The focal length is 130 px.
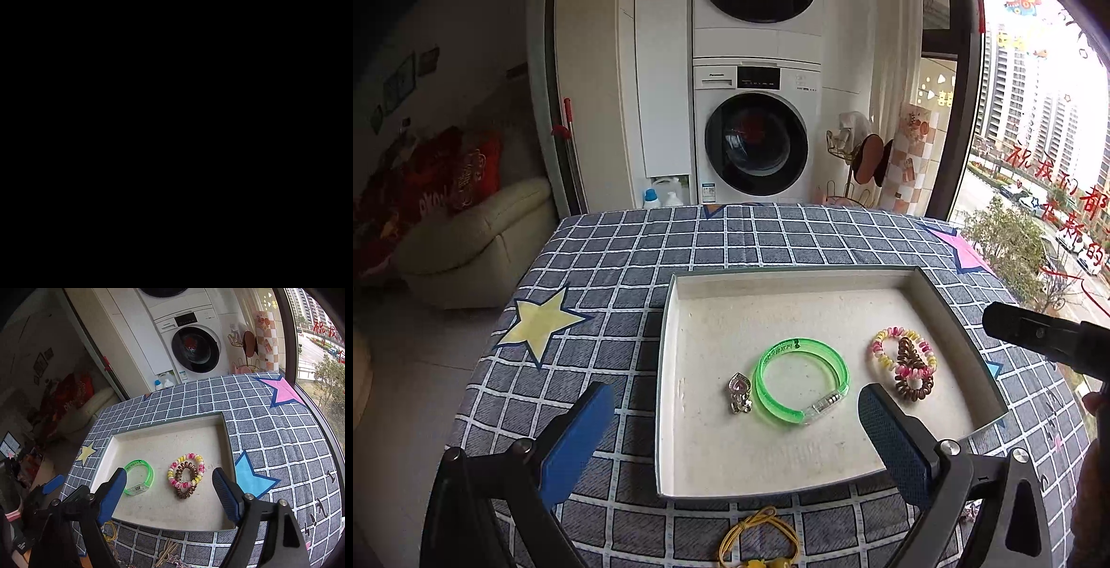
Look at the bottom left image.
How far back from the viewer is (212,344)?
0.886 m

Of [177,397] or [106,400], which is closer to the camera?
[177,397]

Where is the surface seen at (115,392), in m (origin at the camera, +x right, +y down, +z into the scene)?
(-0.595, -0.475, 1.352)

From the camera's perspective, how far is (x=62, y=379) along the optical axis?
1.785m

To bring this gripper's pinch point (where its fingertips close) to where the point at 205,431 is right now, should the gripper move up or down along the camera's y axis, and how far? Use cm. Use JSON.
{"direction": "up", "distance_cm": 4.4}

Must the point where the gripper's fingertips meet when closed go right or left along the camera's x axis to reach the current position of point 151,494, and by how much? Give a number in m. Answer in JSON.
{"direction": "left", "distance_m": 0.032}

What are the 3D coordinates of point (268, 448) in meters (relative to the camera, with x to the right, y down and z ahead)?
(0.179, 0.025, 0.188)

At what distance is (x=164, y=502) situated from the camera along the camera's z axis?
0.667 ft

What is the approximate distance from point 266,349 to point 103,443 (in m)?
1.105

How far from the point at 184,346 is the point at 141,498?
1.292 meters

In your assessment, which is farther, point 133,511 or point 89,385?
point 89,385

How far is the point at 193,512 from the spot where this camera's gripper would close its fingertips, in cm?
10.0

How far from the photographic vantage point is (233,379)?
356 millimetres

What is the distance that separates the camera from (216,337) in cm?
95.3

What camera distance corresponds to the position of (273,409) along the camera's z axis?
0.231 m

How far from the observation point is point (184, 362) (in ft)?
3.966

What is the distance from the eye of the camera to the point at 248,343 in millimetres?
723

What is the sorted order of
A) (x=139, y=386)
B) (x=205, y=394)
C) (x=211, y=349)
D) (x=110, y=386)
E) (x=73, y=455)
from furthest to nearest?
1. (x=73, y=455)
2. (x=110, y=386)
3. (x=139, y=386)
4. (x=211, y=349)
5. (x=205, y=394)

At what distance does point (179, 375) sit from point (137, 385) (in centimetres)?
50.6

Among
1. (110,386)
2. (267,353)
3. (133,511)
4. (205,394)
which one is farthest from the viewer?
(110,386)

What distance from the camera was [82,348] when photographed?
4.951 feet

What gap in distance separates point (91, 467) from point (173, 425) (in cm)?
28.0

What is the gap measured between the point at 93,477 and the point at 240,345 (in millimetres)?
1343

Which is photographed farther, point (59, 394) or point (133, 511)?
point (59, 394)

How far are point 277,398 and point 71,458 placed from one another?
2.113 metres

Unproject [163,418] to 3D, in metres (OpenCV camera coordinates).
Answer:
(-0.014, -0.045, 0.360)

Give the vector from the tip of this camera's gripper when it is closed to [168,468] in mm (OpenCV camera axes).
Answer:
(-2, 26, 118)
